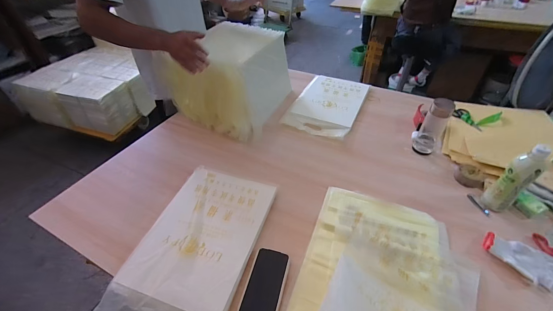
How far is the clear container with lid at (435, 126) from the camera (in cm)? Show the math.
Edges: (445, 98), (418, 153)
Actual size ≈ 20.7 cm
Apparent size = sqrt((445 - 418)^2 + (153 - 98)^2) = 61 px
Focal length ≈ 250 px
Depth = focal length * actual size / apparent size = 250 * 20.7 / 61 = 84.8 cm
